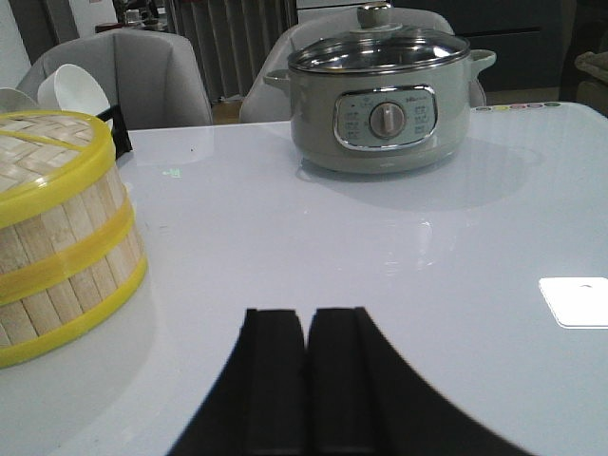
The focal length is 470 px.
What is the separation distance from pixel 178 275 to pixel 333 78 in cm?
28.4

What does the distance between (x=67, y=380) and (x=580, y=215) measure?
493mm

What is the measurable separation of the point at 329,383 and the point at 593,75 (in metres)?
1.715

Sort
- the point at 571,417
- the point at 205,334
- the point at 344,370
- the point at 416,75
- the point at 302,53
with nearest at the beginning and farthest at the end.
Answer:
the point at 344,370
the point at 571,417
the point at 205,334
the point at 416,75
the point at 302,53

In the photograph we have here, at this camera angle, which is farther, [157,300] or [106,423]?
[157,300]

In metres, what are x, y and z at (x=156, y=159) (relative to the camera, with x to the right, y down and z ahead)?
(-0.234, -0.094, 0.760)

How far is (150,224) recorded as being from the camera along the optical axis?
0.558 meters

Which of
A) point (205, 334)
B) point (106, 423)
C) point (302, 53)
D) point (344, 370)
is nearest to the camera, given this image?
point (344, 370)

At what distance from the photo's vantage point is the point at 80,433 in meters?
0.305

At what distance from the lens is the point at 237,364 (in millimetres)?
91

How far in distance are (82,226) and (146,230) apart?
0.559 ft

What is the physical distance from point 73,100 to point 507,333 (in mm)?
685

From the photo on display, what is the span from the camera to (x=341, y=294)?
40.3 cm

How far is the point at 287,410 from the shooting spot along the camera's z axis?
0.079 meters

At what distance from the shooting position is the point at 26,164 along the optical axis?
13.85 inches

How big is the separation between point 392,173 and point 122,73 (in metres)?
0.722

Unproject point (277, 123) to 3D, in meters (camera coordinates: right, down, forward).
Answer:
(-0.043, -0.175, 0.869)

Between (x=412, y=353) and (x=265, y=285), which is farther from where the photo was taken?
(x=265, y=285)

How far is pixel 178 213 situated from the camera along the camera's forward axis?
57.7 centimetres

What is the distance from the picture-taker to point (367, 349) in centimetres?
9.6

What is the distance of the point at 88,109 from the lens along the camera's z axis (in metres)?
0.749

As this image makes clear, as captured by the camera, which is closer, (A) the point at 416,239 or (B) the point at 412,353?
(B) the point at 412,353

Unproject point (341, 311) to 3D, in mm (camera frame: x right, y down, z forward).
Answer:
(10, 23, 114)
